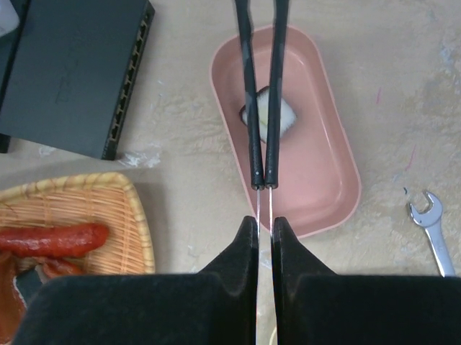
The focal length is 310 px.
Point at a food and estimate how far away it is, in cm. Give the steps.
Location: (63, 241)
Opposite edges: (49, 227), (50, 257)
Span in the image = √((50 − 49)² + (257 − 227)²) = 30 px
True span ≈ 2.6 cm
Distance from the camera = focal length × true span / span in the image = 310 × 2.6 / 30 = 26.9 cm
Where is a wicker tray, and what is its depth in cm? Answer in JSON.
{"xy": [69, 200], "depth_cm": 28.7}
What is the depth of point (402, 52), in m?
0.325
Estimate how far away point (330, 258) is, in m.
0.322
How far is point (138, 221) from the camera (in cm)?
27.9
